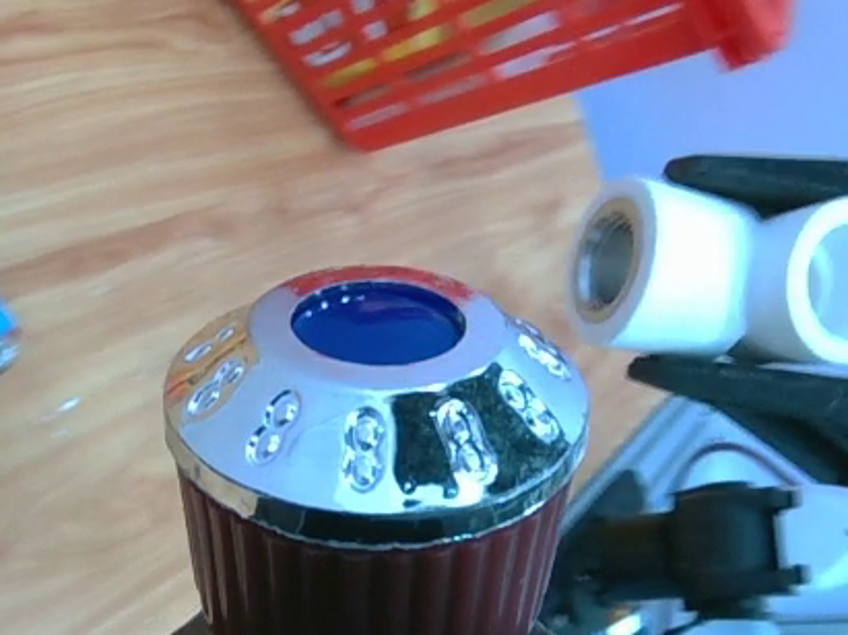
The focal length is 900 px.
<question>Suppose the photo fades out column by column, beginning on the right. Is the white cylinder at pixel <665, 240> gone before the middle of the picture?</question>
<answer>Yes</answer>
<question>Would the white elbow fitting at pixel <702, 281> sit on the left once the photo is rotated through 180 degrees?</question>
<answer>Yes</answer>
